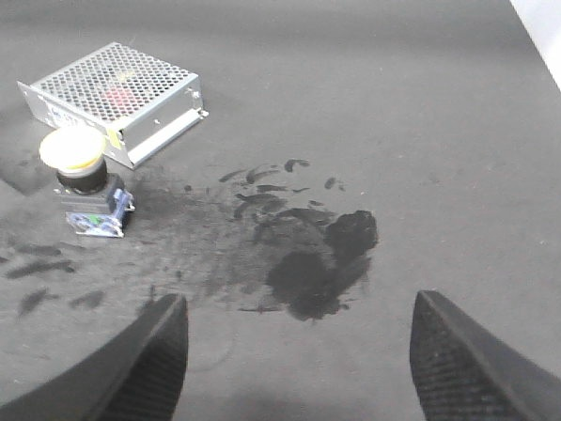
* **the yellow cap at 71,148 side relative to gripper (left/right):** Left
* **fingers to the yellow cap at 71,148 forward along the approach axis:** 19.2 cm
